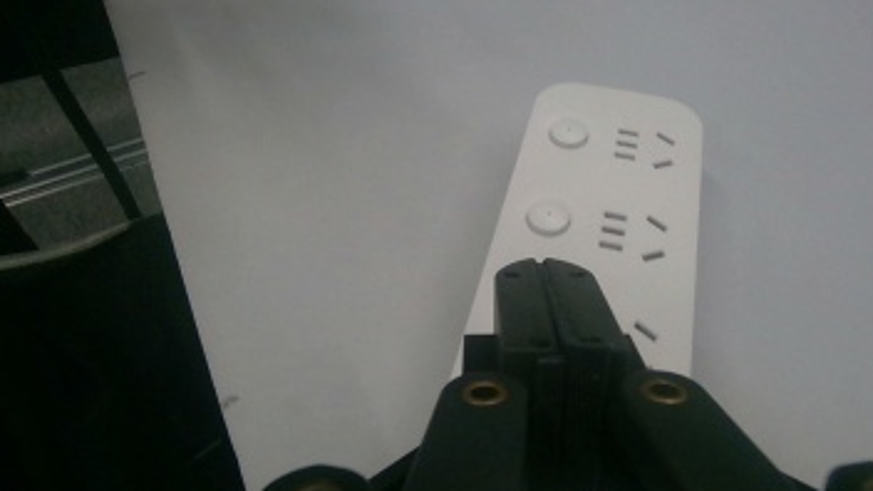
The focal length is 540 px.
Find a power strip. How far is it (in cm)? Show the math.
Position in the image: (598, 214)
Endpoints: (503, 204), (696, 240)
Size in pixels = sqrt((696 - 503)^2 + (240 - 204)^2) = 196 px
Physical size: about 6.6 cm
Depth = focal length * physical size / size in pixels = 540 * 6.6 / 196 = 18.2 cm
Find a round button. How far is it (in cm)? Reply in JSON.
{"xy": [549, 216], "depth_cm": 18.3}
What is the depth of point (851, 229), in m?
0.225
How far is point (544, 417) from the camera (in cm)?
7.3
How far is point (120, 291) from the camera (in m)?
0.272
